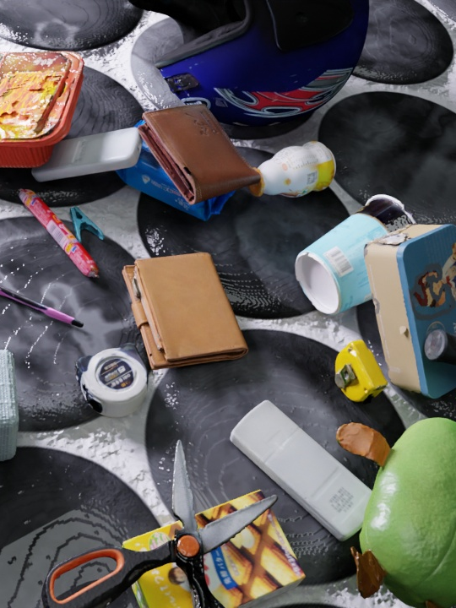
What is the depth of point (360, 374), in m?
0.785
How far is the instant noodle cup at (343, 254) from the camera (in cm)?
86.7
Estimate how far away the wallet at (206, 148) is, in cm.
89.0
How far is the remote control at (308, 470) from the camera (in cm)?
74.7
